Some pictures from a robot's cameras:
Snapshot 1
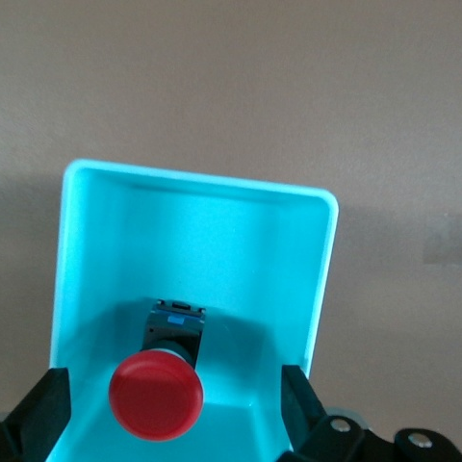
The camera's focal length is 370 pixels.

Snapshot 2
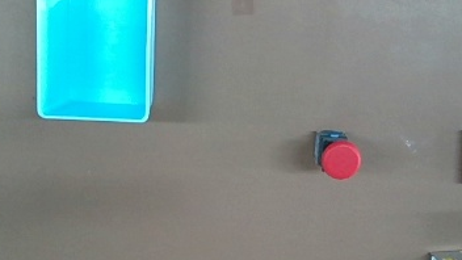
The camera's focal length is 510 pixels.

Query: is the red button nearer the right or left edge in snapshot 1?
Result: Left
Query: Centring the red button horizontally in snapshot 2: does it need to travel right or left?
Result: Left
